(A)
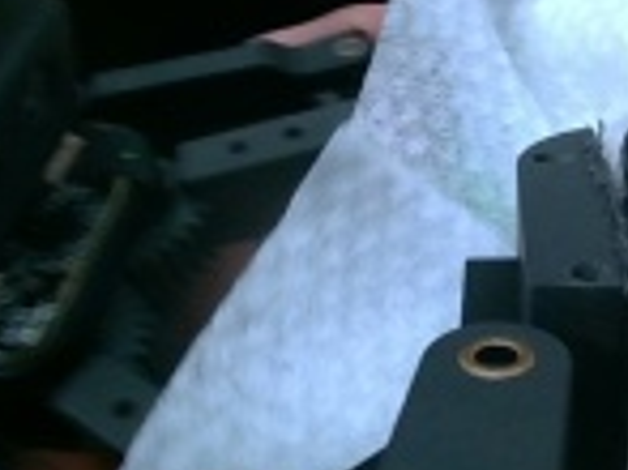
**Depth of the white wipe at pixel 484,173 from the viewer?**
Around 0.110 m

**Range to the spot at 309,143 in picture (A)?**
Around 0.168 m

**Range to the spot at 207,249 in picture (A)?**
Around 0.172 m

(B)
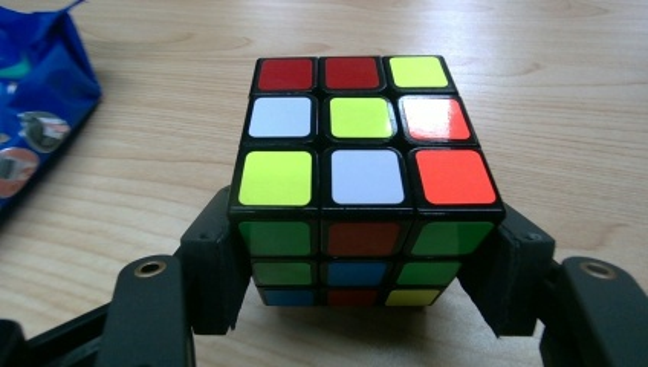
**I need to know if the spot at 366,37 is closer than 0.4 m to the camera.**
Yes

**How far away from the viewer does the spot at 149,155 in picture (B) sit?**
Around 0.157 m

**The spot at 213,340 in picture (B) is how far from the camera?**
Around 0.108 m

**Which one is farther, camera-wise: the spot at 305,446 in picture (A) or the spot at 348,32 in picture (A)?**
The spot at 348,32 in picture (A)

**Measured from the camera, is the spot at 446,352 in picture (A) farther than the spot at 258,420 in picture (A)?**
No

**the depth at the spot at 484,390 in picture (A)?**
Around 0.066 m

